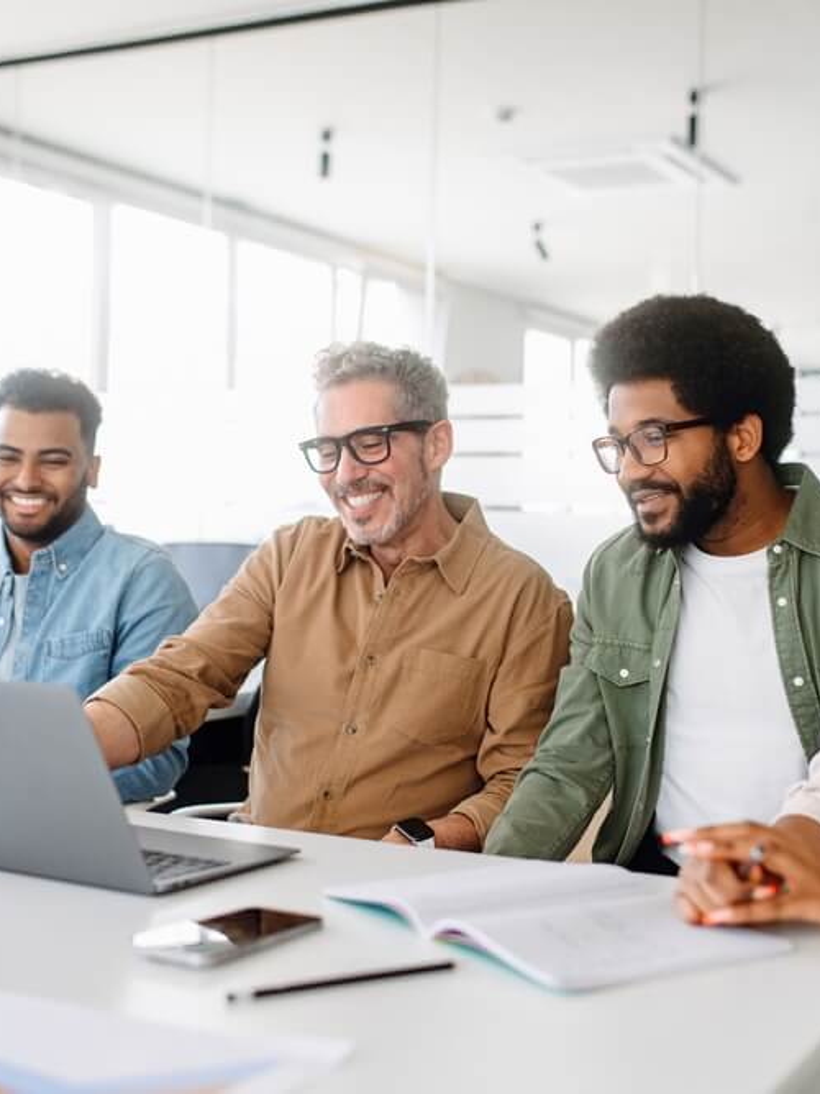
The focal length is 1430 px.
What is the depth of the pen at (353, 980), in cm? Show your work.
Edges: (225, 998), (455, 962)
Actual size parallel to the image plane ~ 16.8 cm
Size in the image = sqrt((455 - 225)**2 + (998 - 962)**2) = 233 px
Depth = focal length * actual size / size in the image = 1430 * 16.8 / 233 = 103.1 cm
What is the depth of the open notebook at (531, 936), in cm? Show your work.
Edges: (330, 895), (790, 948)
Actual size parallel to the image plane ~ 38.0 cm
Size in the image = sqrt((790 - 330)**2 + (948 - 895)**2) = 463 px
Depth = focal length * actual size / size in the image = 1430 * 38.0 / 463 = 117.4 cm
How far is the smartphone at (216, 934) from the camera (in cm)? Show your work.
Edges: (142, 954), (321, 920)
Actual size parallel to the image plane ~ 14.4 cm
Size in the image = sqrt((321 - 142)**2 + (954 - 920)**2) = 182 px
Depth = focal length * actual size / size in the image = 1430 * 14.4 / 182 = 113.1 cm
